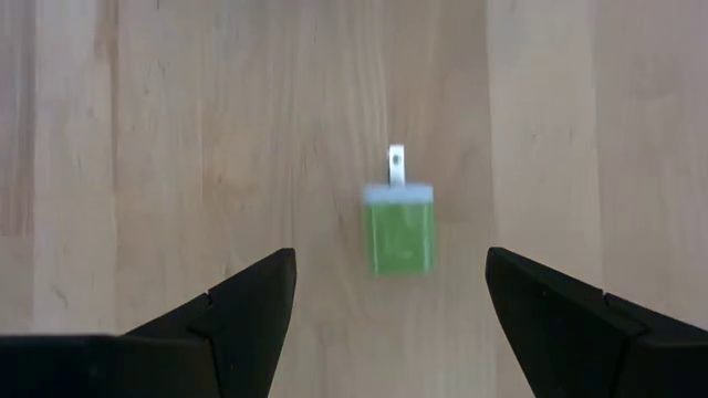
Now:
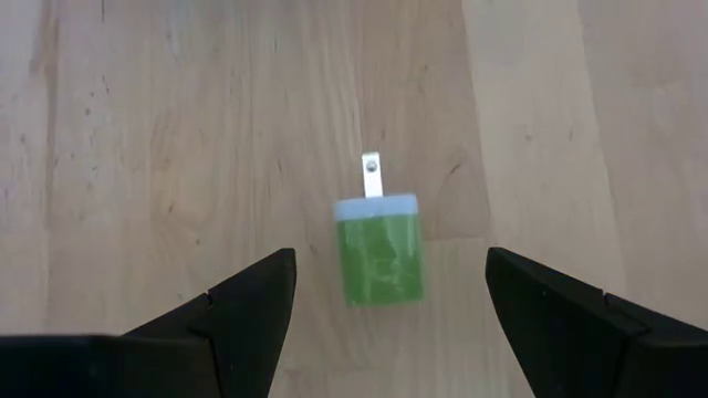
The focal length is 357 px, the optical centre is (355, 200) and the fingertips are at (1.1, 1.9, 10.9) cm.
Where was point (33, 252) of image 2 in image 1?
[103, 212]
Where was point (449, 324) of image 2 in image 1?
[450, 293]
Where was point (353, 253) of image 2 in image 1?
[375, 232]
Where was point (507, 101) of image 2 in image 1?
[518, 101]
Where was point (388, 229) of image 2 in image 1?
[407, 214]
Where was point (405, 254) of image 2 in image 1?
[419, 236]
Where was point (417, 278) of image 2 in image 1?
[427, 255]
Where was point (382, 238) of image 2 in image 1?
[401, 221]
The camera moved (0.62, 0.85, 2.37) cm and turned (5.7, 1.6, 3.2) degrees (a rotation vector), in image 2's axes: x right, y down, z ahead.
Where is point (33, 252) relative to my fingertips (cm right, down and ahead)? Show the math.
Same point in image 1: (103, 212)
Lens distortion: small
With the camera's turn undone = (103, 212) rotated by (-5.7, -1.6, -3.2) degrees = (87, 263)
Shift in x = 87 − 33 = 54 px
Pixels from centre = 87 − 355 = -268 px
Depth = (focal length × move right − pixels from centre × move ahead) ÷ shift = (357 × 0.62 − (-268) × 2.37) ÷ 54 = (221.34 − (-635.16)) ÷ 54 = 856.5 ÷ 54 = 15.9 cm
Right of the camera ≈ -14.5 cm
Down from the camera ≈ 2.4 cm
Offset = (right, down, depth) − fingertips = (-14.5, 2.4, 15.9) − (1.1, 1.9, 10.9) = (-15.6, 0.5, 5.0) cm
Is that point where the fingertips would close? no
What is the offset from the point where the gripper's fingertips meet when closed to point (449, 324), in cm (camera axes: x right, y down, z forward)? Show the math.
Same point in image 1: (450, 293)
Lens distortion: small
With the camera's turn undone = (450, 293) rotated by (-5.7, -1.6, -3.2) degrees = (448, 326)
Shift in y = 326 − 324 = 2 px, too small to triangulate
Depth ≈ 13.7 cm
Right of the camera = (x − centre x) × depth ÷ focal length = (449 − 355) × 13.7 ÷ 357 = 3.6 cm
Down from the camera = (y − centre y) × depth ÷ focal length = (324 − 200) × 13.7 ÷ 357 = 4.8 cm
Offset = (right, down, depth) − fingertips = (3.6, 4.8, 13.7) − (1.1, 1.9, 10.9) = (2.5, 2.9, 2.8) cm
Is that point where the fingertips would close? no
